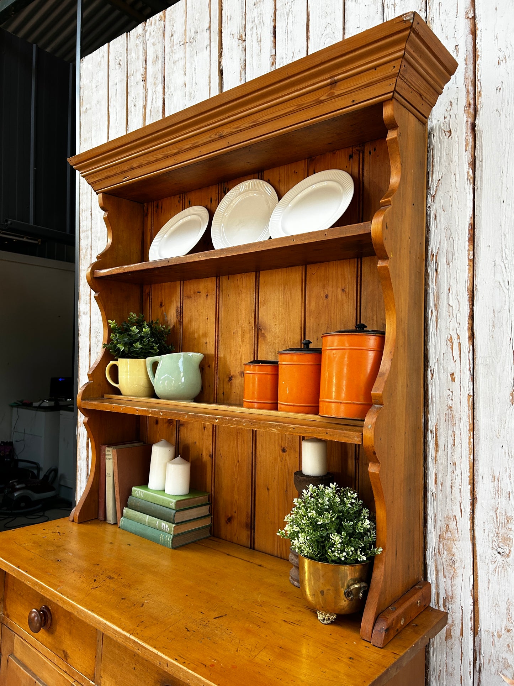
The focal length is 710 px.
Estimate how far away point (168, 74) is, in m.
2.052
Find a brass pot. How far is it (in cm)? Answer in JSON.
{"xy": [334, 587], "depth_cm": 132.9}
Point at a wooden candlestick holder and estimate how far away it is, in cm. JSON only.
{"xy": [300, 488], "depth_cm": 153.3}
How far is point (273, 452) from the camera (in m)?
1.703
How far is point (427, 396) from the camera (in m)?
1.488
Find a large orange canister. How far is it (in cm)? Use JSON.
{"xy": [349, 371], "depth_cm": 138.7}
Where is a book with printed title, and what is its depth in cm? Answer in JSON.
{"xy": [170, 498], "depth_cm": 174.4}
